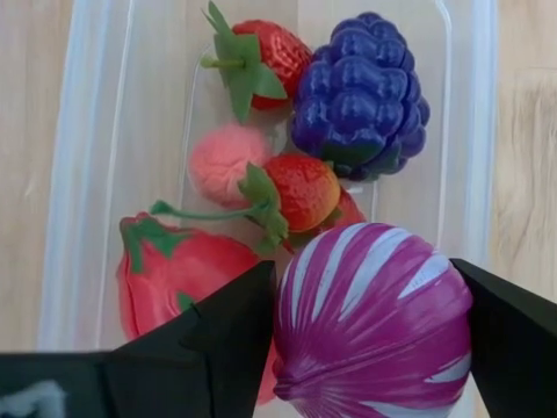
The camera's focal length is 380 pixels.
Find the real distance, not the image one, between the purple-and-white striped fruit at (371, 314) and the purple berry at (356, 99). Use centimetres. Around 7 centimetres.
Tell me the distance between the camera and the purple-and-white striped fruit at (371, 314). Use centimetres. Around 8 centimetres.
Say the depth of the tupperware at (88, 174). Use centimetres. Around 15 centimetres.
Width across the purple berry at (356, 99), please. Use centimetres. Around 5 centimetres.
